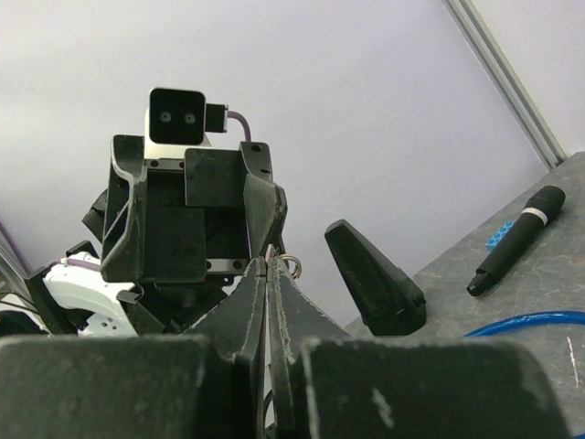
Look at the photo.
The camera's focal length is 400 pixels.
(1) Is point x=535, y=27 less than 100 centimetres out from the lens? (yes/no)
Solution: Yes
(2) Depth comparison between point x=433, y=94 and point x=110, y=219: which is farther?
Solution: point x=433, y=94
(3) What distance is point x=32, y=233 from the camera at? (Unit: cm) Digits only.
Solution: 74.5
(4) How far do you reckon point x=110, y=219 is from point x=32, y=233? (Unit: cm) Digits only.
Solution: 64.9
